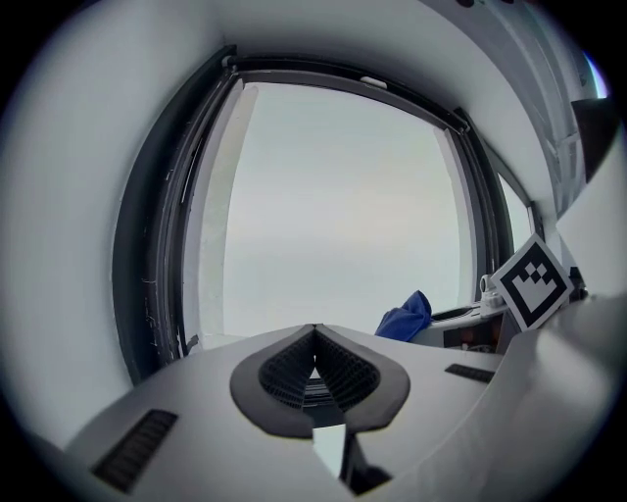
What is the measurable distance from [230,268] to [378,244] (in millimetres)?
306

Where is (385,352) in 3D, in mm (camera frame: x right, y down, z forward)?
(37, 53, 63)

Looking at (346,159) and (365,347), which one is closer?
(365,347)

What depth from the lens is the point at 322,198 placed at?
296mm

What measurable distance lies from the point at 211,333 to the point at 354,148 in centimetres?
53.1

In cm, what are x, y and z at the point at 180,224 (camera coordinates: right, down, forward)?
(-22.6, -4.6, 19.9)

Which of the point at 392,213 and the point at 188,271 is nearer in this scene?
the point at 188,271

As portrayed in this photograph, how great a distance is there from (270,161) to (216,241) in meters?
0.205

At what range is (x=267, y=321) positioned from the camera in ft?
0.851

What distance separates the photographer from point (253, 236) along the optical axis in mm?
269

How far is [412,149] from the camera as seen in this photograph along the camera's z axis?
357 millimetres

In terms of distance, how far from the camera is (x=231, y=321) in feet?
0.817

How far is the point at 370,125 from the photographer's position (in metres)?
0.340

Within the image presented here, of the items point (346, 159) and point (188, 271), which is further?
point (346, 159)

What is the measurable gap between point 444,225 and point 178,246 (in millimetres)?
628

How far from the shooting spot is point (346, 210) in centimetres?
30.2

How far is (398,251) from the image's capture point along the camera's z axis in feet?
1.026

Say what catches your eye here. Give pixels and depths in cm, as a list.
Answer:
- cloth [406,318]: 15.4 cm
